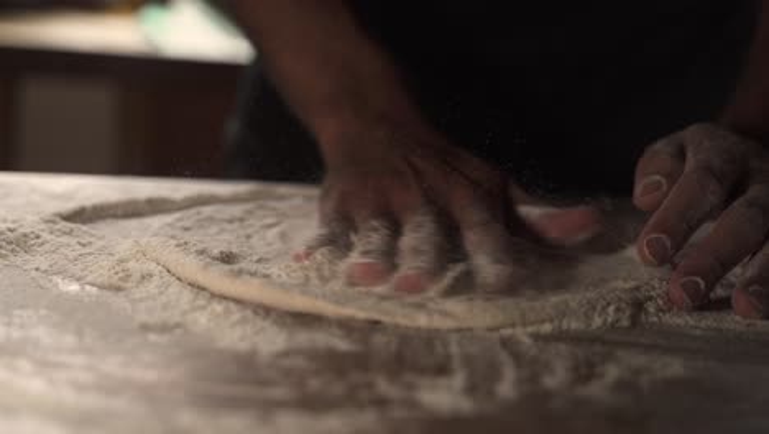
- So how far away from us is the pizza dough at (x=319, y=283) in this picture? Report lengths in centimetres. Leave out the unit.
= 81.4
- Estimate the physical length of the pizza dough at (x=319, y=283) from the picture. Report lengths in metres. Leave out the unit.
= 0.290
